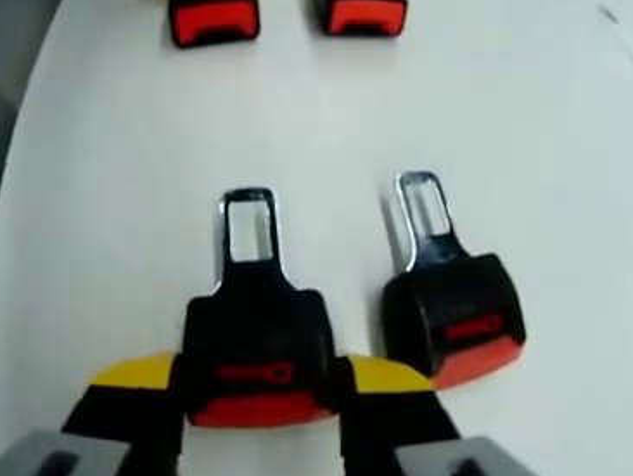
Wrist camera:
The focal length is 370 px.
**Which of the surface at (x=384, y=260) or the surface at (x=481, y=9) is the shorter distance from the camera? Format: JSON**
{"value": "surface at (x=384, y=260)"}

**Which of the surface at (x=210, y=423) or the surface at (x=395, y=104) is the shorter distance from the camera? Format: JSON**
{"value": "surface at (x=210, y=423)"}

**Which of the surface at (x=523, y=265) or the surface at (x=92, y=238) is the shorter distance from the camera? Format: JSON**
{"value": "surface at (x=92, y=238)"}

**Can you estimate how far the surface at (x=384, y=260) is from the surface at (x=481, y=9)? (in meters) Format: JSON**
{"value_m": 0.228}

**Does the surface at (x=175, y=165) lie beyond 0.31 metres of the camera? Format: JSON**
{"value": false}

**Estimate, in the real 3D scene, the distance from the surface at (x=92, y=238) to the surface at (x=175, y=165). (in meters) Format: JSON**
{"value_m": 0.050}

